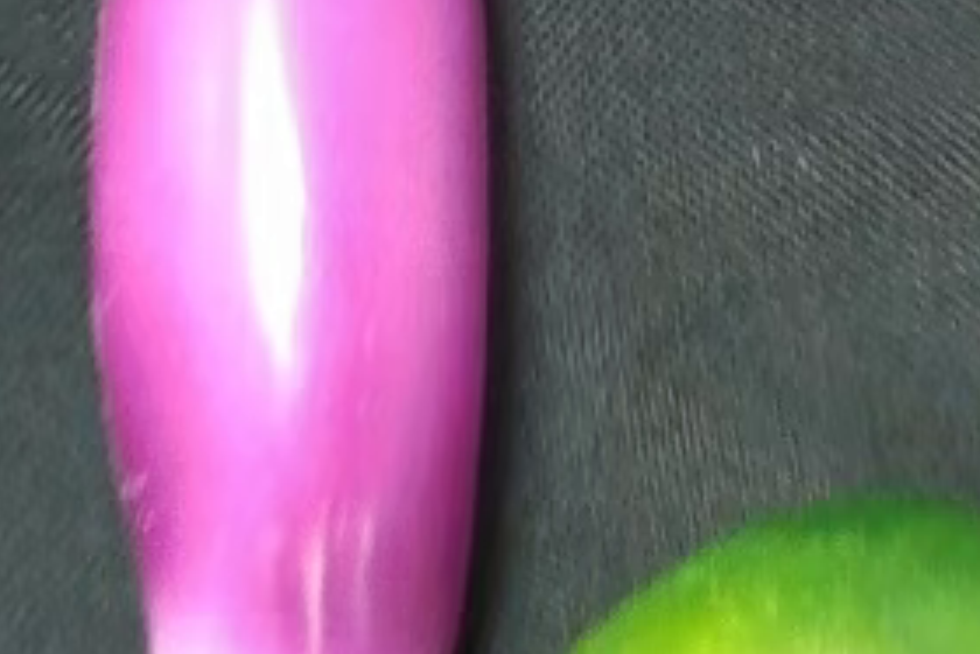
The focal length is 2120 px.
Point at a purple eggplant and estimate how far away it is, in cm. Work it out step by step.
Position in the image: (292, 236)
Edges: (103, 372), (481, 372)
Span in pixels = 481 − 103 = 378 px
Real span ≈ 4.8 cm
Depth = focal length × real span ÷ span in pixels = 2120 × 4.8 ÷ 378 = 26.9 cm
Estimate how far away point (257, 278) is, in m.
0.25
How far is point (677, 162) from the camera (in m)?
0.30
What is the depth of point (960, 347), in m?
0.30
